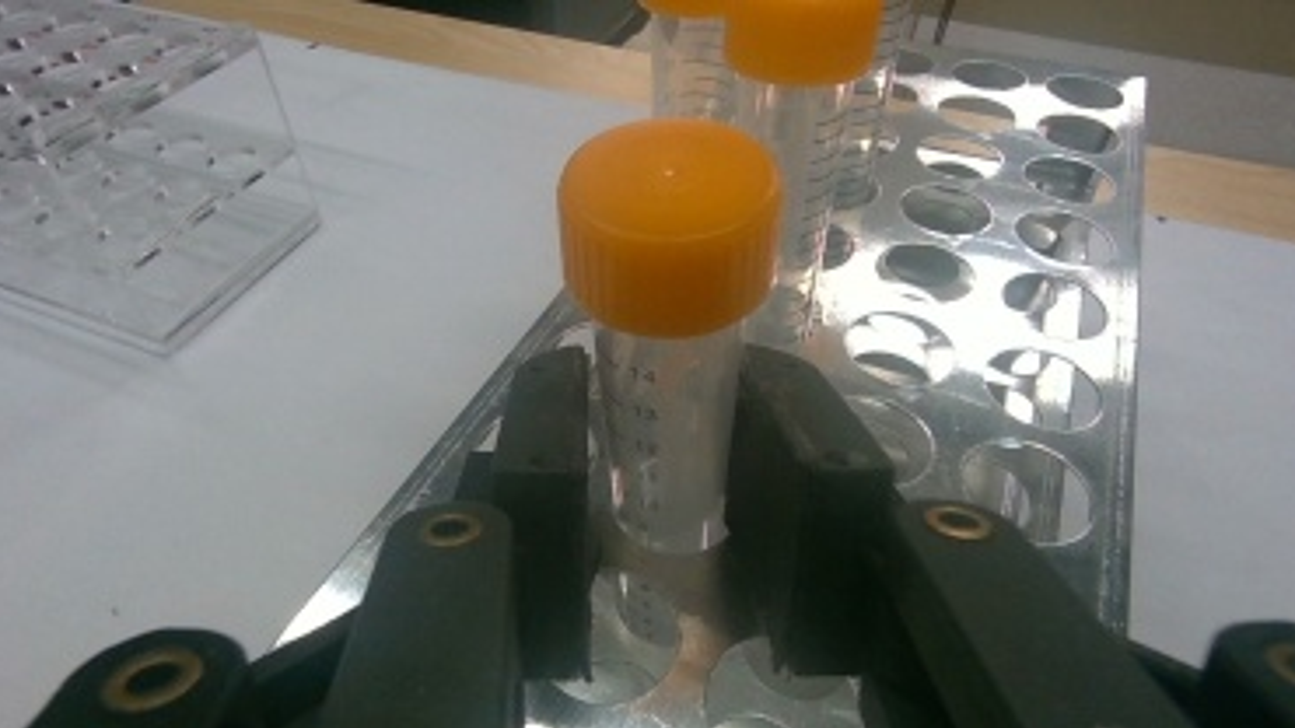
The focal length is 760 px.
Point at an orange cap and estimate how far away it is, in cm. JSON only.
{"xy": [799, 43], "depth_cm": 9.9}
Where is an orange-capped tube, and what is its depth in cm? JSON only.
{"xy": [670, 183], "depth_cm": 6.9}
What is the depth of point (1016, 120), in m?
0.188
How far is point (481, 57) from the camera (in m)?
0.434
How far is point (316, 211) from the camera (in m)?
0.288
